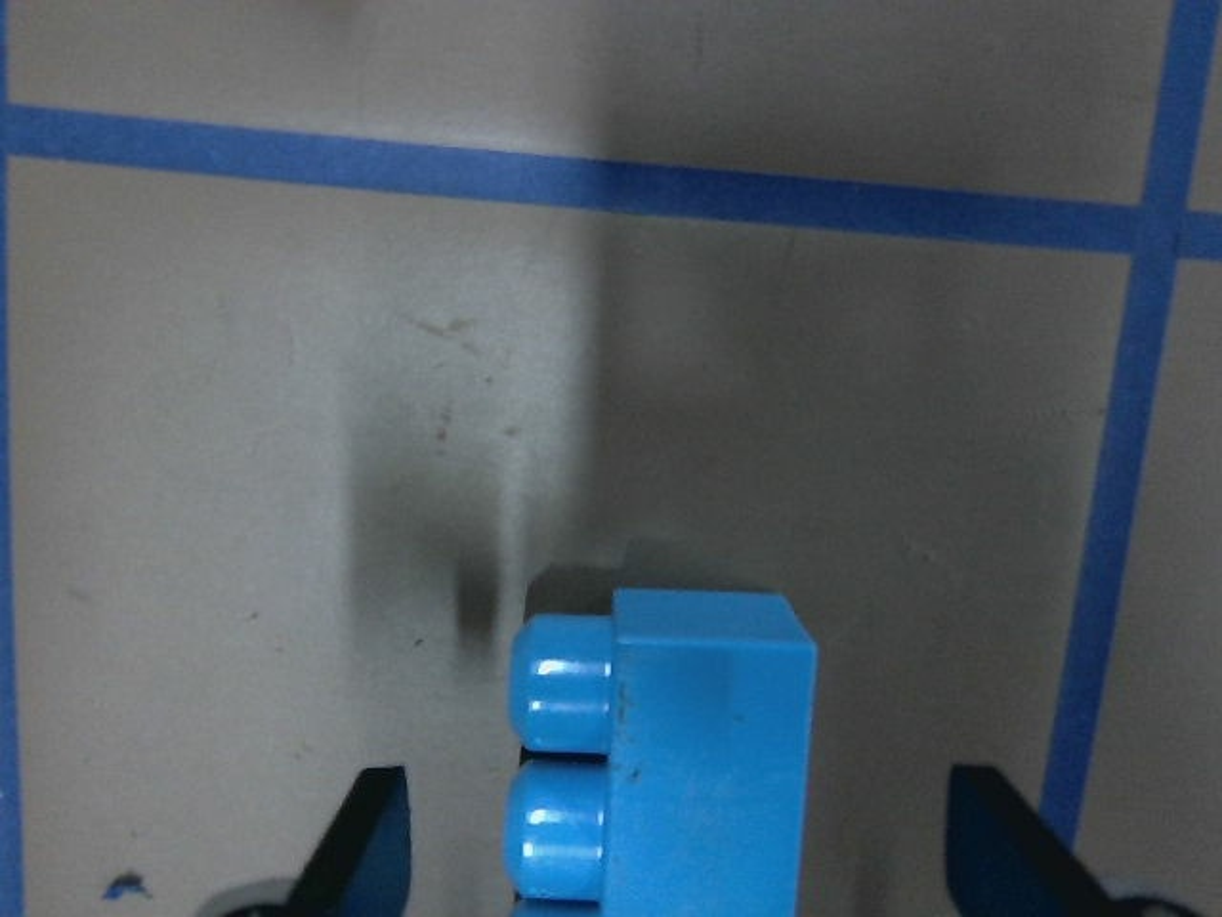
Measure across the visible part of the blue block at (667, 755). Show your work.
Actual size: about 5.5 cm
Endpoints: (544, 752), (807, 759)
Size in the image = sqrt((807 - 544)^2 + (759 - 752)^2) = 263 px
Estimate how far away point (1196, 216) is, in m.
0.182
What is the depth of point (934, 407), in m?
0.187
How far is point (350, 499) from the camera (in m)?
0.188
